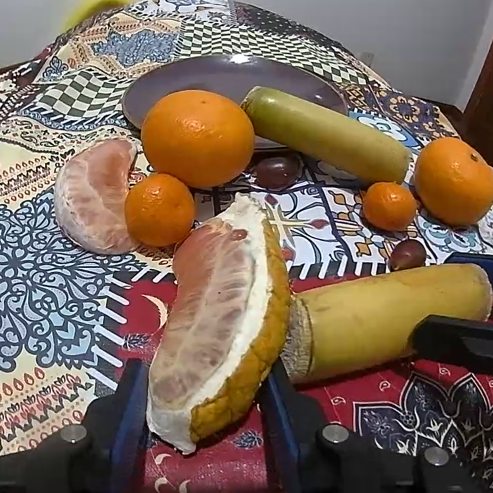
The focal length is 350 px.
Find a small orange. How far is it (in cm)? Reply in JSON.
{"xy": [159, 207], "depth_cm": 16.4}
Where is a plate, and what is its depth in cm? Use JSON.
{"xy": [228, 75], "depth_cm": 30.5}
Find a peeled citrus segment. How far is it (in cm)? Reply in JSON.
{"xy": [91, 185], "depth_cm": 18.0}
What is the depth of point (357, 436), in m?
0.07
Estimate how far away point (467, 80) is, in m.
1.47
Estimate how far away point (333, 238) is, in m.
0.18
